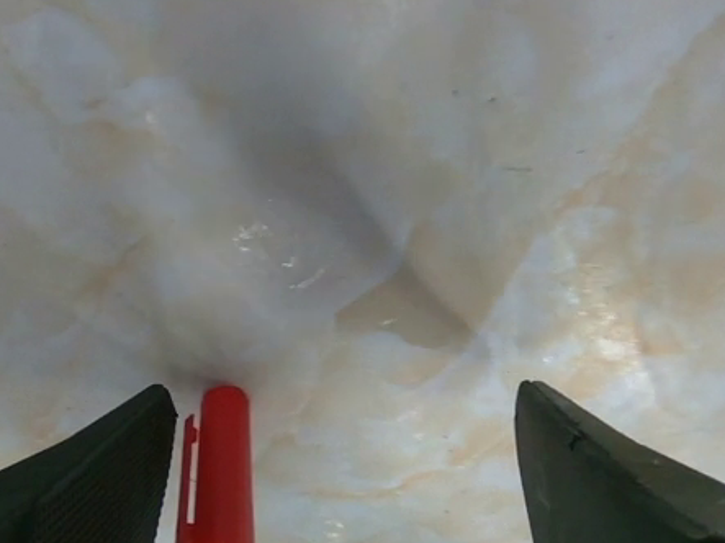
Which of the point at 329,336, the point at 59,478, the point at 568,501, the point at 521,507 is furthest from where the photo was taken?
the point at 521,507

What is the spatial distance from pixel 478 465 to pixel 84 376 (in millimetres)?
98

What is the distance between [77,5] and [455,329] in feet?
0.30

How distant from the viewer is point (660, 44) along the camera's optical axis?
4.64 inches

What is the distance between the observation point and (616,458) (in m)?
0.10

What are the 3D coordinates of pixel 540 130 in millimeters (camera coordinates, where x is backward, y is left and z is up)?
(-124, -31, 24)

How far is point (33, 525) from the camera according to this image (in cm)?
7.9

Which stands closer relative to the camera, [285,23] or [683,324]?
[285,23]

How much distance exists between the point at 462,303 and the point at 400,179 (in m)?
0.03

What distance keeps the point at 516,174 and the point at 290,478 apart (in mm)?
95

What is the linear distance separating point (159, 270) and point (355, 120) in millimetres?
47

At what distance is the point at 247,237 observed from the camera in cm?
13.1

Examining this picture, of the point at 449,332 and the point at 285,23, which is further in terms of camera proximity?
the point at 449,332

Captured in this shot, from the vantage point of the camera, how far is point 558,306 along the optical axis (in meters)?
0.15

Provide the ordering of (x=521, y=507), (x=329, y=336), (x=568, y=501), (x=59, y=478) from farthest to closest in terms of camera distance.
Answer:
(x=521, y=507) > (x=329, y=336) > (x=568, y=501) > (x=59, y=478)

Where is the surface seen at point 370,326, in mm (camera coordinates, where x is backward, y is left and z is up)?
(-147, -2, -11)

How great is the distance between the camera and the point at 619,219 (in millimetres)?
137

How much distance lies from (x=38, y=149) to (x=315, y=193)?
47mm

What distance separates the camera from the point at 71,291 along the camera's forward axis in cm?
13.3

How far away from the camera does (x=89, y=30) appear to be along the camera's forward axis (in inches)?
4.16

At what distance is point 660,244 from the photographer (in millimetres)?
142

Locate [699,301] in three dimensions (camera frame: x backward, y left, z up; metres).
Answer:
(-0.153, -0.073, -0.007)

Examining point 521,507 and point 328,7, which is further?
point 521,507
